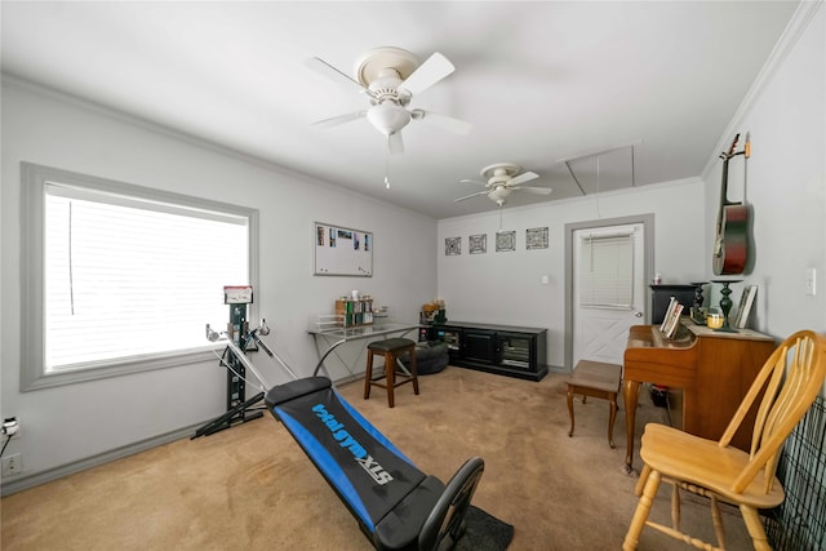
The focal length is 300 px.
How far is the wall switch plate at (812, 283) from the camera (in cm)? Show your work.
Endpoints: (811, 267), (811, 296)
True size ≈ 12.6 cm
Size in the image = 296 − 267 = 29 px
Distance = focal length × true size / size in the image = 300 × 12.6 / 29 = 130.3 cm
